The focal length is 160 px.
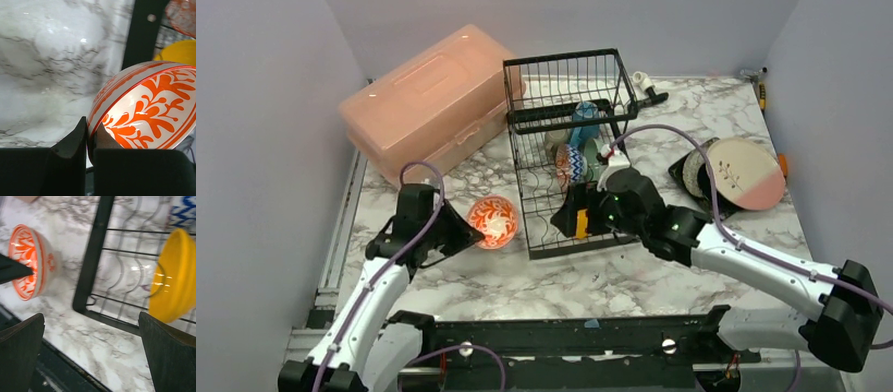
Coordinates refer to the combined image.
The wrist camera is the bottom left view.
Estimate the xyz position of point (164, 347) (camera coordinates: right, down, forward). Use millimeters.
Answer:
(38, 30, 91)

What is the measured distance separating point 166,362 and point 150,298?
180mm

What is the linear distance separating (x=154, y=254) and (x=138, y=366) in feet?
0.661

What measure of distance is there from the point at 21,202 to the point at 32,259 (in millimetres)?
297

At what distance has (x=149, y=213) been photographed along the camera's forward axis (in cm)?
29.1

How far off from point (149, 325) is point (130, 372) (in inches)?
8.48

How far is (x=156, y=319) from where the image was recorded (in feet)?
0.391

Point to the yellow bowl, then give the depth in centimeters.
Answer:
[180, 276], 15.0 centimeters

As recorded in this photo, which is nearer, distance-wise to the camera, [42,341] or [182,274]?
[182,274]

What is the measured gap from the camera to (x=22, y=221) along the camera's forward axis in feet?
1.510

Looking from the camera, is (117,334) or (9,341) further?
(117,334)

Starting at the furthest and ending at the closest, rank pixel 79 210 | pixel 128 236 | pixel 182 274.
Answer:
pixel 79 210, pixel 128 236, pixel 182 274

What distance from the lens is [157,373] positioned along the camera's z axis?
0.334 feet

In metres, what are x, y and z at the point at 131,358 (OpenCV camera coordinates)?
(0.061, 0.119, 0.294)

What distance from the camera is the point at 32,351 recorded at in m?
0.119

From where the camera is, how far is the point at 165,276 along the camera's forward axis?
0.242 meters

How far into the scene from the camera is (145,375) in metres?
0.280

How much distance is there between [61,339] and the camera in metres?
0.370
